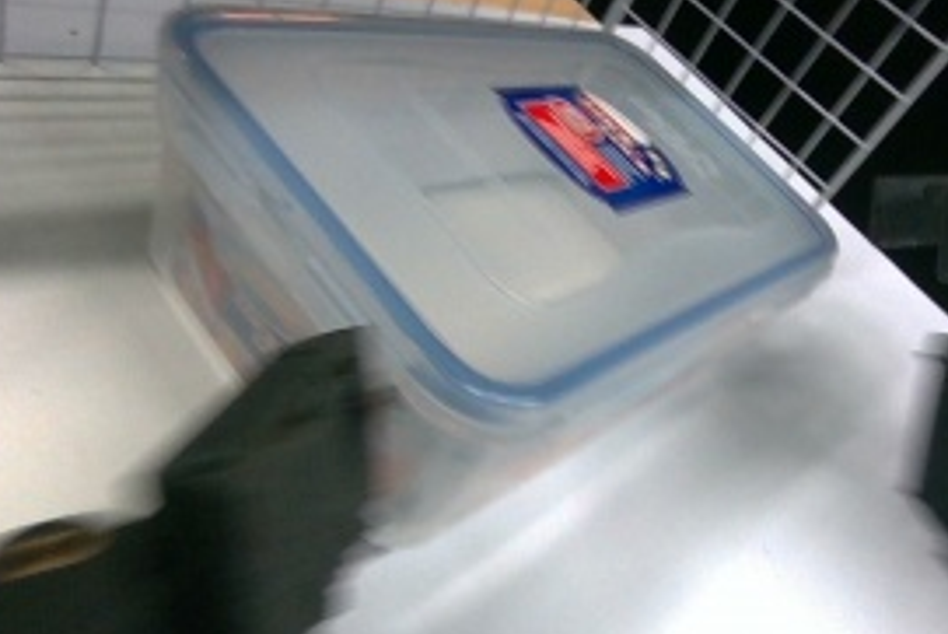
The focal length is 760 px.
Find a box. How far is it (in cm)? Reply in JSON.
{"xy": [467, 187], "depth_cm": 17.2}
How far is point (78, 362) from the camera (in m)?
0.175
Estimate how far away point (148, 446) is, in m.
0.171
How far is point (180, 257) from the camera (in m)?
0.189
